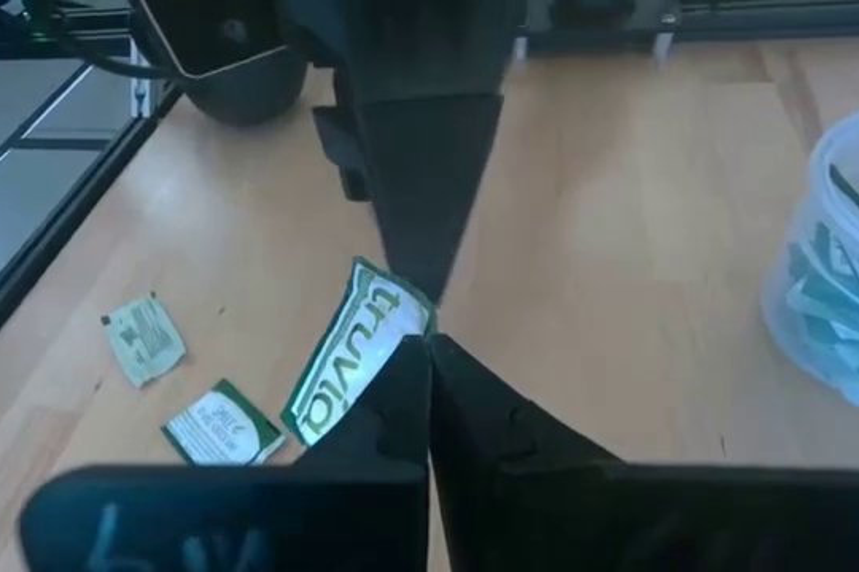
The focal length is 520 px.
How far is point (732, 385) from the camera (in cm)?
23.0
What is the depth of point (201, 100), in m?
0.393
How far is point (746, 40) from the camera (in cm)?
39.4
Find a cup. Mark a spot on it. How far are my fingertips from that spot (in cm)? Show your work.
Where the fingertips would meet: pixel (424, 371), depth ≈ 10.9 cm
Cup: pixel (839, 253), depth ≈ 18.5 cm
Ahead = object depth − fingertip depth = 18.5 − 10.9 = 7.6 cm
Right of the fingertips ≈ 15.7 cm
Down from the fingertips ≈ -2.9 cm
Total distance = √(ahead² + right² + down²) = √(7.6² + 15.7² + (-2.9)²) = 17.7 cm
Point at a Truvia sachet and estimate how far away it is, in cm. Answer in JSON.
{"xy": [350, 358], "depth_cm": 12.6}
